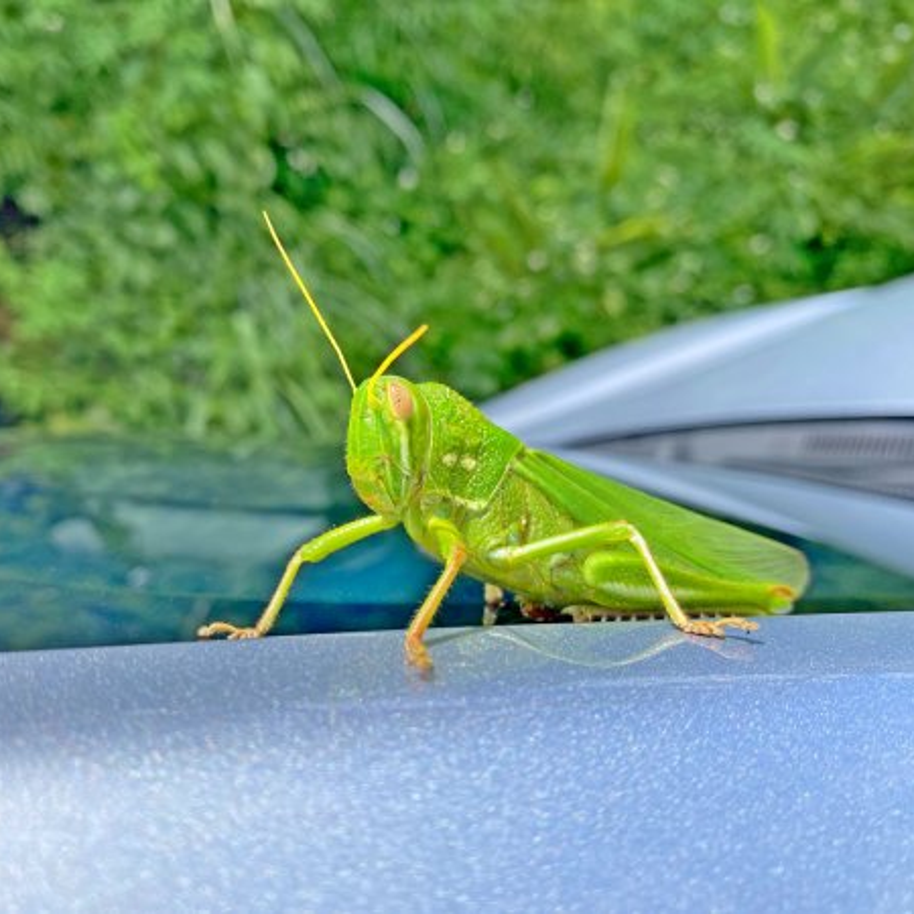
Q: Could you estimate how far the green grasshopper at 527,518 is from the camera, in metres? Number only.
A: 0.233
